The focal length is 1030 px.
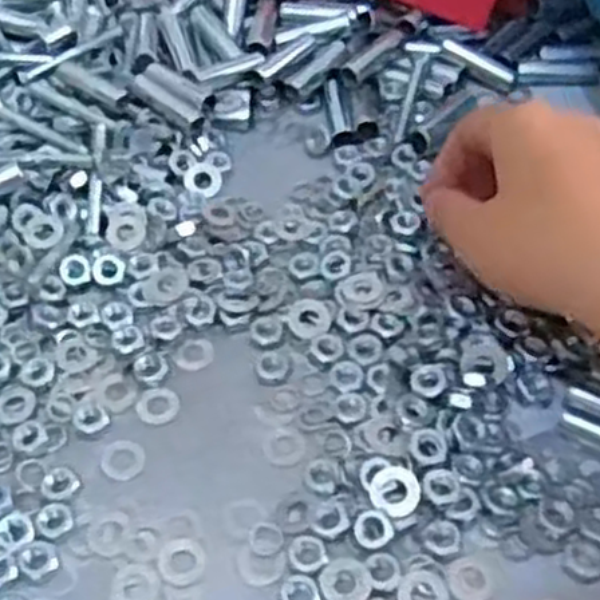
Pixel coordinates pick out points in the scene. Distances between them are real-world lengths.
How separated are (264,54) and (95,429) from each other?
0.694 ft

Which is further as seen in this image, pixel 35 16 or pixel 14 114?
pixel 35 16

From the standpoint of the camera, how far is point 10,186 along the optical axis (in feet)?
1.418

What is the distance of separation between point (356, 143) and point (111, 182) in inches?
4.43

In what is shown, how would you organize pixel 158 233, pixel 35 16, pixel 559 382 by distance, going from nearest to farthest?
pixel 559 382
pixel 158 233
pixel 35 16

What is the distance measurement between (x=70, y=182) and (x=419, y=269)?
0.506ft

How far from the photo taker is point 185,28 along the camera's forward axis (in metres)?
0.511

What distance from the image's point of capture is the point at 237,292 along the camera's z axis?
0.416 m

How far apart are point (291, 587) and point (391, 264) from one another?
14.0cm

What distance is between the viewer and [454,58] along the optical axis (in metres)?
0.501

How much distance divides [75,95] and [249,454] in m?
0.199

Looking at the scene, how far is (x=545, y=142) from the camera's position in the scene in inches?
13.47

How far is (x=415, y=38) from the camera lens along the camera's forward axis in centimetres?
51.4

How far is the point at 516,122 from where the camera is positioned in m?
0.356

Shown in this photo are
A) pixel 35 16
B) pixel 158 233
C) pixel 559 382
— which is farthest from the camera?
pixel 35 16

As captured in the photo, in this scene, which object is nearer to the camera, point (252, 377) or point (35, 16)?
point (252, 377)

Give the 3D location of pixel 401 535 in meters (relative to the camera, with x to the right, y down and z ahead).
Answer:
(0.033, 0.078, 0.349)

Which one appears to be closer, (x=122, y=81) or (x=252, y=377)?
(x=252, y=377)

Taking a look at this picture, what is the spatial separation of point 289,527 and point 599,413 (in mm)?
117

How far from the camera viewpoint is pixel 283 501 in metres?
0.360

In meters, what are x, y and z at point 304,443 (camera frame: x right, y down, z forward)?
(0.001, 0.052, 0.375)

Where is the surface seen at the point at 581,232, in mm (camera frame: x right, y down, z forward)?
(87, -21, 323)

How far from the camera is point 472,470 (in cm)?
36.3
